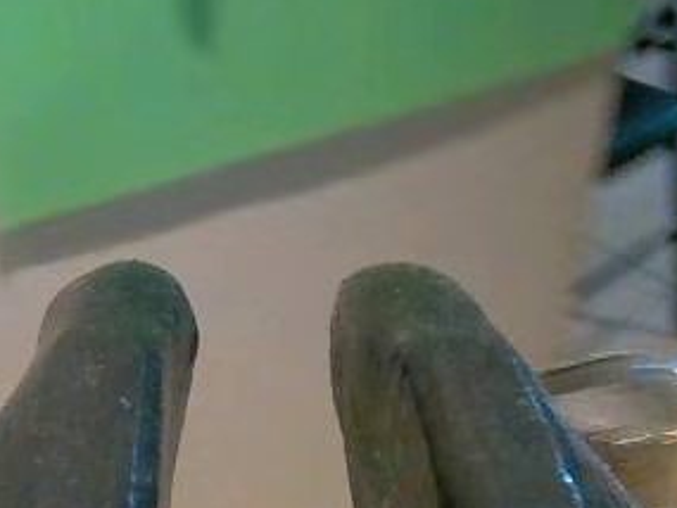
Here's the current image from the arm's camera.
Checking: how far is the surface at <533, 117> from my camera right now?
roughly 90.8 centimetres
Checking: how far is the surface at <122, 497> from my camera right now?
roughly 6.6 centimetres
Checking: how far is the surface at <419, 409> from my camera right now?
roughly 7.4 centimetres
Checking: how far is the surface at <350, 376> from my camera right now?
roughly 8.8 centimetres
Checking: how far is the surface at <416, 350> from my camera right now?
roughly 7.9 centimetres
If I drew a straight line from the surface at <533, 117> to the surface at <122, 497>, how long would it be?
roughly 87.4 centimetres
